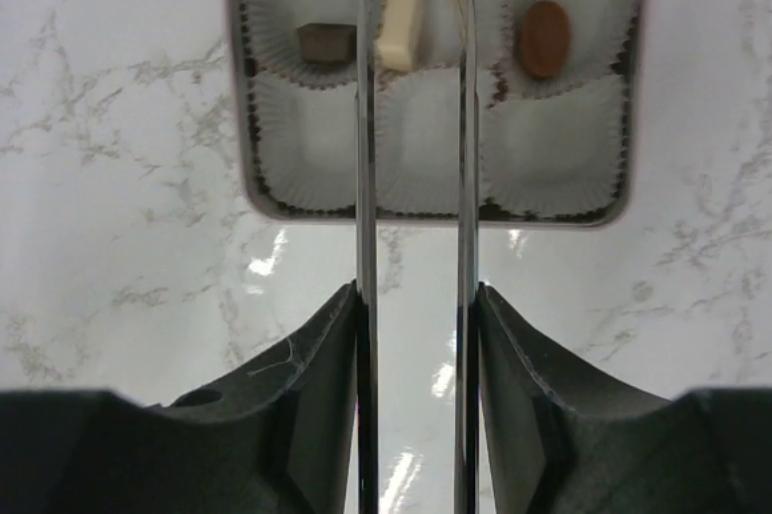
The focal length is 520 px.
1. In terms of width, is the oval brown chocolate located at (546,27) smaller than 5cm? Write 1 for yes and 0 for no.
1
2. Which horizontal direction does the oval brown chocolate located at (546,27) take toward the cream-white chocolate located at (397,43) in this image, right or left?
left
